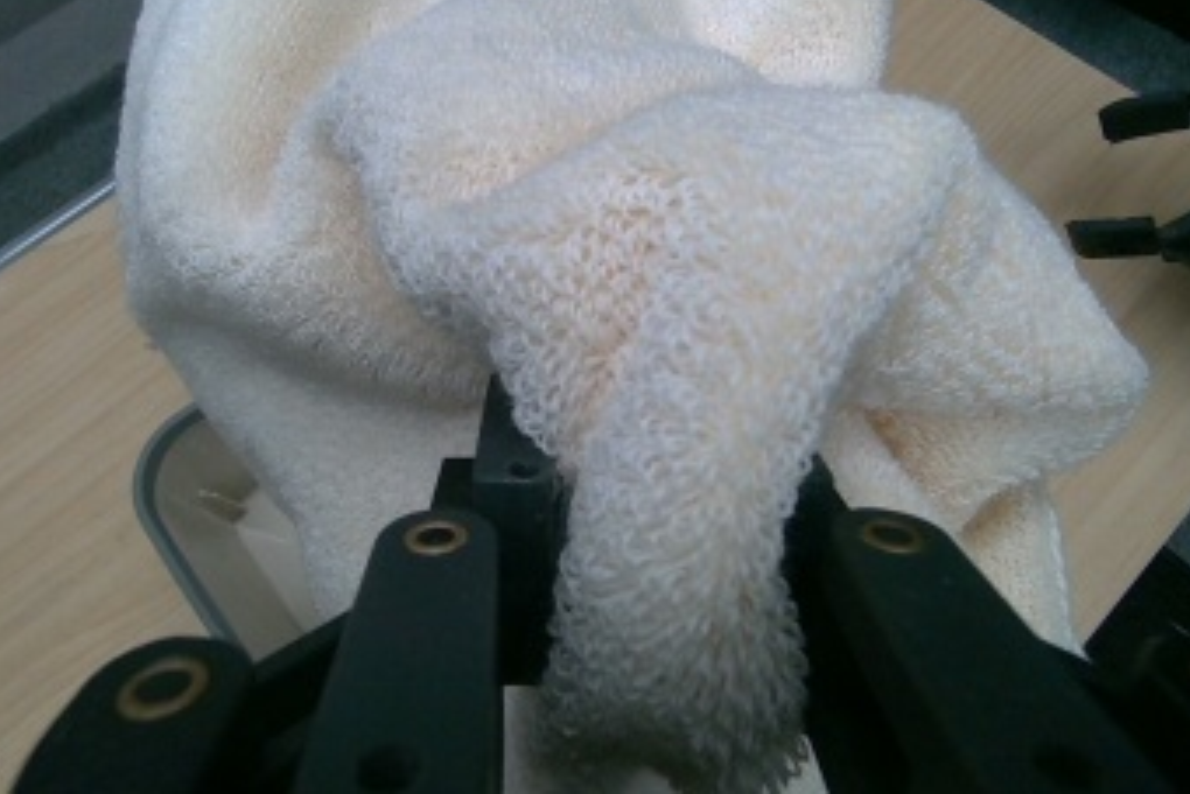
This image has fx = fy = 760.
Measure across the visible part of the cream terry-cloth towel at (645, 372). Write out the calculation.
Physical size ≈ 15.5 cm
Edges: (180, 372), (1142, 372)
Size in the image = 1142 - 180 = 962 px
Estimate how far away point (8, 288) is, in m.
0.487
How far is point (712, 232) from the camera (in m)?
0.077
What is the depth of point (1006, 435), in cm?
9.9
